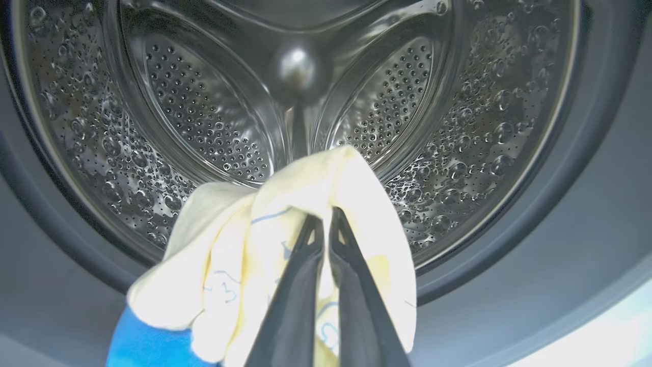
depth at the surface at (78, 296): 13.6 centimeters
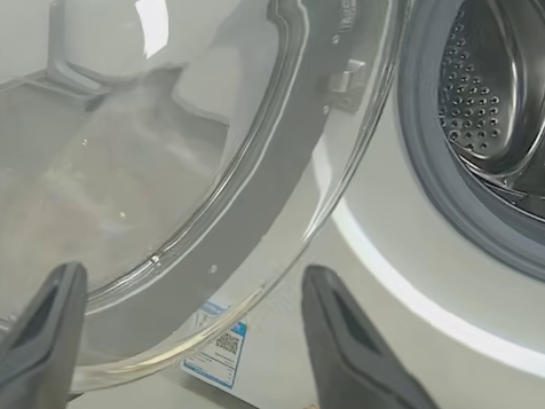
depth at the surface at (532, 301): 50.9 centimeters
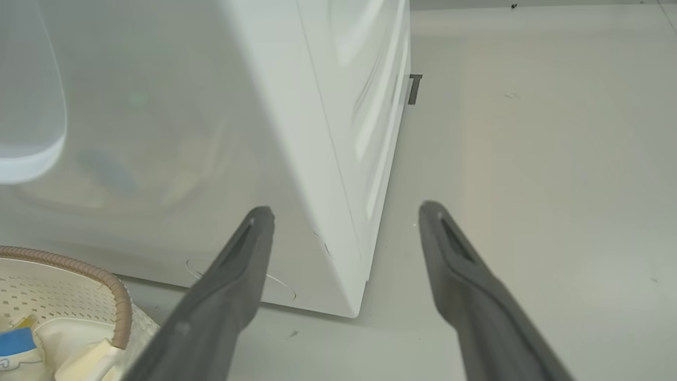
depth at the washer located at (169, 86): 17.0 centimeters
